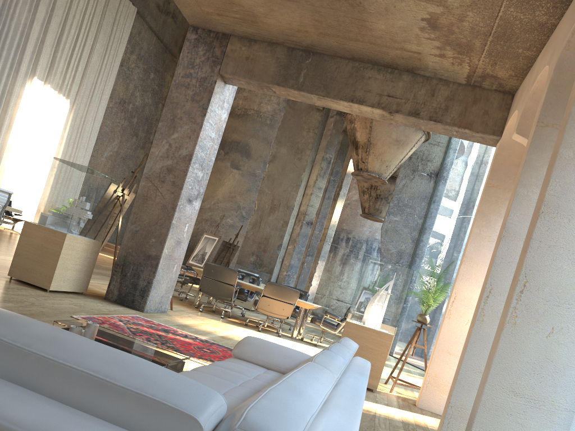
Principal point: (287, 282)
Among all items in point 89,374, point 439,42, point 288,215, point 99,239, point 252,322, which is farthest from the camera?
point 99,239

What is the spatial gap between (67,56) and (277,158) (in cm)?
760

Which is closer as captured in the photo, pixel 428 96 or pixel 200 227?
pixel 428 96

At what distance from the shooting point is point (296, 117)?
13.5 meters

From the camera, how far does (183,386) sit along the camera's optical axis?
2.96ft

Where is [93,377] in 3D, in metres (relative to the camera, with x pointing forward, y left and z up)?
(0.88, 0.35, -0.17)

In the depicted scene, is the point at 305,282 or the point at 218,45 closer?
the point at 218,45

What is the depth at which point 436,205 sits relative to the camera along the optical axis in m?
24.4

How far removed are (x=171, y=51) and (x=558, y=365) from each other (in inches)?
843

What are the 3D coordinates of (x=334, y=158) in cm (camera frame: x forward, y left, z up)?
(1422, -137, 357)

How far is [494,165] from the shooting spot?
19.2 ft

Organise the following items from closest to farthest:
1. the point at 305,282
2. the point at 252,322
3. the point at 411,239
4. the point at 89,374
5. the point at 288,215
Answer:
the point at 89,374
the point at 252,322
the point at 411,239
the point at 288,215
the point at 305,282

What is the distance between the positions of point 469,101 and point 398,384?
11.7 ft

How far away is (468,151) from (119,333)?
46.7m

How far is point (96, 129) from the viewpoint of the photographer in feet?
57.5

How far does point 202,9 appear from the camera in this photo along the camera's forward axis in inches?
239

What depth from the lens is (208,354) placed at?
499 cm

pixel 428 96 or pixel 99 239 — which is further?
pixel 99 239

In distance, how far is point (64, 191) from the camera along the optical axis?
147 ft

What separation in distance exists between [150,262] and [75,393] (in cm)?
584

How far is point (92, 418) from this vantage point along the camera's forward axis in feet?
2.80

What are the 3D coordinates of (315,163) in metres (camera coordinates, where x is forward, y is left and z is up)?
(12.57, -0.71, 3.04)

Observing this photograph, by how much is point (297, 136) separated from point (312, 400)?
1301 centimetres
